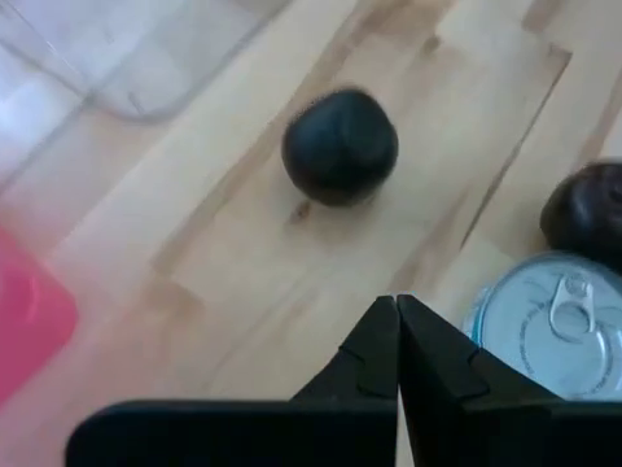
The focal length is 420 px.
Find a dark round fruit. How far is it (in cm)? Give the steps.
Pixel: (342, 138)
Edges: (294, 183), (386, 117)
Span in the image = √((386 − 294)² + (183 − 117)²) = 113 px
True span ≈ 5.4 cm
Distance from the camera = focal length × true span / span in the image = 420 × 5.4 / 113 = 20.1 cm
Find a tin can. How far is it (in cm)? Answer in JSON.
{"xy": [560, 318], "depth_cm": 19.2}
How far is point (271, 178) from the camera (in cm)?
23.5
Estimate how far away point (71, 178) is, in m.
0.225
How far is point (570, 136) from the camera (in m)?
0.261
